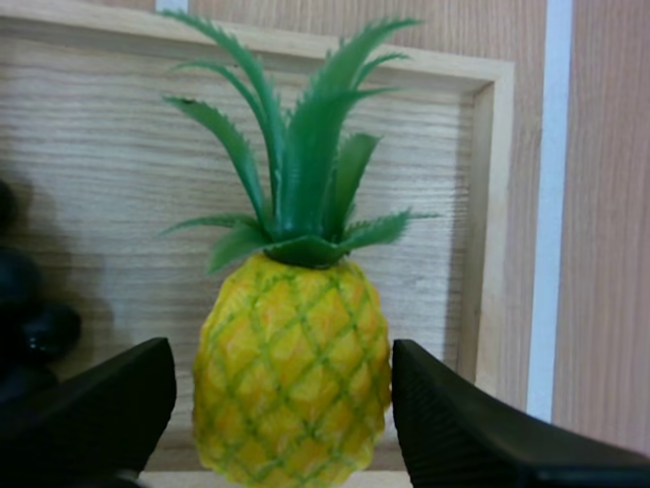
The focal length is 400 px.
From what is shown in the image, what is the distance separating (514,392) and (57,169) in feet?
0.674

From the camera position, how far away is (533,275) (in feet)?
0.569

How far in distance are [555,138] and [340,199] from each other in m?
0.121

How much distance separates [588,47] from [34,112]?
22.8 centimetres

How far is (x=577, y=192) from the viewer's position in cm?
17.5

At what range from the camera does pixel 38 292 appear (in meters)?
0.124

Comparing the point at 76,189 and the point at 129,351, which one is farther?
the point at 76,189

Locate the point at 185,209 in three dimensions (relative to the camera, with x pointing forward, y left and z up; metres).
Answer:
(0.147, 0.053, 0.014)

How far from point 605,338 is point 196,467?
0.182m

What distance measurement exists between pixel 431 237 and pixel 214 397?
10.1 centimetres

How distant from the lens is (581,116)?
175 mm

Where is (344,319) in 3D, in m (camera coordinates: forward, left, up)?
(0.101, -0.004, -0.018)

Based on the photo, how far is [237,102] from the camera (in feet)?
0.487

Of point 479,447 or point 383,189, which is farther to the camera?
point 383,189

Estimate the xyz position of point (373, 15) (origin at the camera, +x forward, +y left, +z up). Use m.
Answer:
(0.163, -0.019, 0.097)

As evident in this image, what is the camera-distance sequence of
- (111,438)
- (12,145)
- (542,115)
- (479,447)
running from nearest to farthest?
(479,447), (111,438), (12,145), (542,115)

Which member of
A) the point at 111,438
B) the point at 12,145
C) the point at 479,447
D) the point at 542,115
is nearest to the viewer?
the point at 479,447

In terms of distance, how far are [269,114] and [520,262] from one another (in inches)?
5.12

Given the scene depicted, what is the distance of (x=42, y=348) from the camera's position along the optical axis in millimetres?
121

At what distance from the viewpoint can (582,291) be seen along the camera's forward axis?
0.176 m

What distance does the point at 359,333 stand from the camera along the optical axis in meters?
0.102

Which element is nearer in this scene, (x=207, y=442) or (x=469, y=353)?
(x=207, y=442)

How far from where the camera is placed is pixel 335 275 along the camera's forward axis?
4.17 inches
